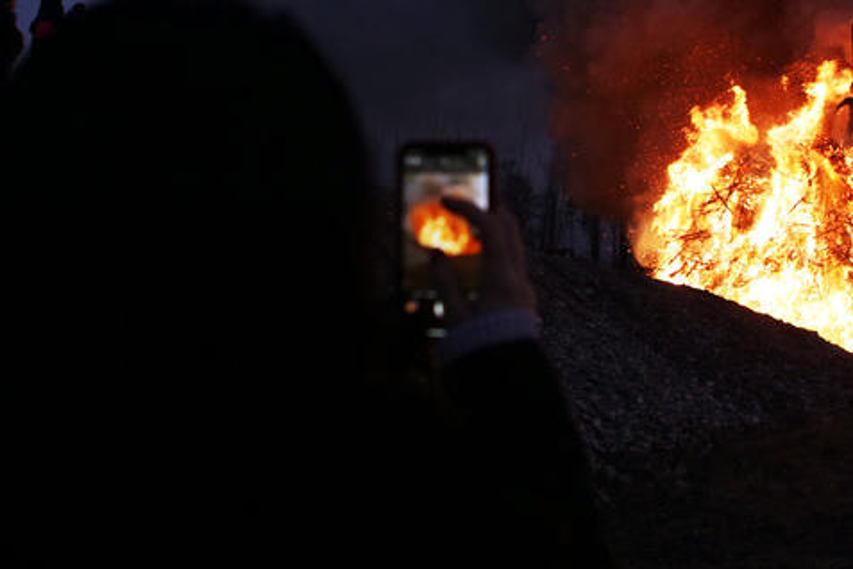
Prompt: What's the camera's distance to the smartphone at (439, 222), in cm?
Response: about 105.2 cm

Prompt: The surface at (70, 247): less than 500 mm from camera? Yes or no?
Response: no

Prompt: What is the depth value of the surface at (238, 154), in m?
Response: about 0.894 m

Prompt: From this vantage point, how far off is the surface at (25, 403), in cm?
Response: about 88.3 cm

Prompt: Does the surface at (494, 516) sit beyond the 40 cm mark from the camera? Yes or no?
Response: yes

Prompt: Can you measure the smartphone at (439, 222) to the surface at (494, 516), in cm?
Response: about 25.4 cm

